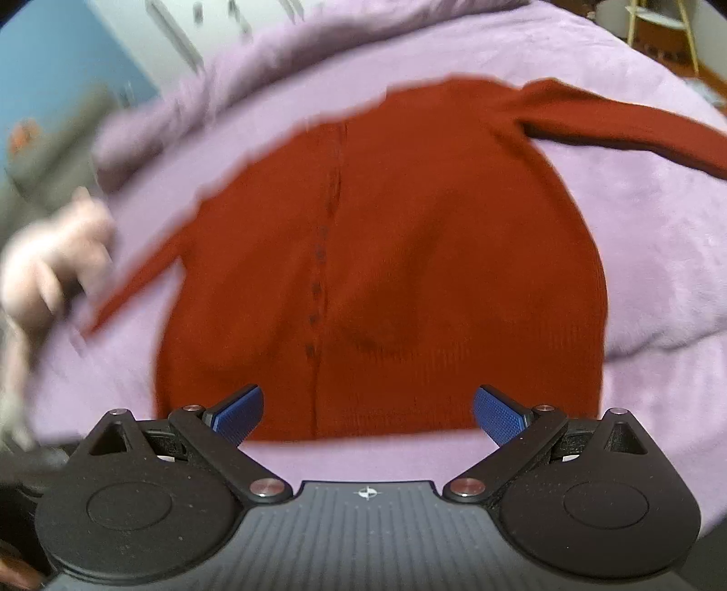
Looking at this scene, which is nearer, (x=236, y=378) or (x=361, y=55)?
(x=236, y=378)

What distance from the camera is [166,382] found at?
0.35 meters

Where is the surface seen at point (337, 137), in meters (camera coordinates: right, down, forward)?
(-0.047, -0.263, 0.476)

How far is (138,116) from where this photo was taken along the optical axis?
0.94 metres

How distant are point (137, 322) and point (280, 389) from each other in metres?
0.35

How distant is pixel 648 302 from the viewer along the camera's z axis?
7.81 inches

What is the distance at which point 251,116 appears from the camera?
2.530ft

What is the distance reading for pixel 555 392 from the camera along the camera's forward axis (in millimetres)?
212

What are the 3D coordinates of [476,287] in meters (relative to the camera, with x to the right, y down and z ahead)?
(0.089, -0.017, 0.270)

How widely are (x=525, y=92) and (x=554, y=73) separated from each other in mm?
128

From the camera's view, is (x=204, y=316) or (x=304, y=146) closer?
(x=204, y=316)

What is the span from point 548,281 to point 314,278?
22.0 centimetres

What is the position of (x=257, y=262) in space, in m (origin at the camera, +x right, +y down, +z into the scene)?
(-0.133, -0.056, 0.391)

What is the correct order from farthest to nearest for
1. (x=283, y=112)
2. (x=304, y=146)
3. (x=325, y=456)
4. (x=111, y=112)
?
(x=111, y=112)
(x=283, y=112)
(x=304, y=146)
(x=325, y=456)

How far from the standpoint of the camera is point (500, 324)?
0.25 metres

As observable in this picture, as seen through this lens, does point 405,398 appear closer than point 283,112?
Yes

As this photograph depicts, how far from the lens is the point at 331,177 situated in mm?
424

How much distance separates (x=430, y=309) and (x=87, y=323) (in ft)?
2.47

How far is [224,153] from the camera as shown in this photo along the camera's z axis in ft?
2.28

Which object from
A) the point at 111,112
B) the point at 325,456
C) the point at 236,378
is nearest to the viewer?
the point at 325,456

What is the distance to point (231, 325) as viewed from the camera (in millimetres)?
356

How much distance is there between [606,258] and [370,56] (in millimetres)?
769

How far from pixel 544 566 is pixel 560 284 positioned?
0.805 feet
